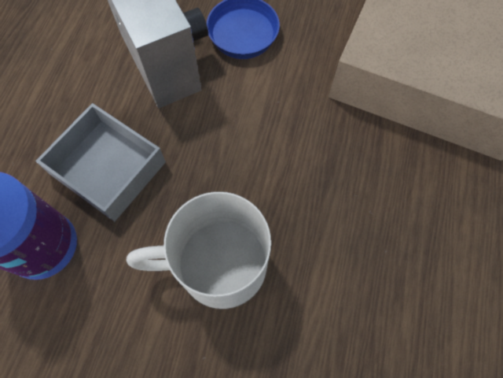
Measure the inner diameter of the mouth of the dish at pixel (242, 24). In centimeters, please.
8.3
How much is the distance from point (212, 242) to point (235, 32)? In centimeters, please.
26.2
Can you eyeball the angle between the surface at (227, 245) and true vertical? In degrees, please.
90
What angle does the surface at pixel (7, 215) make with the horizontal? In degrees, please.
54
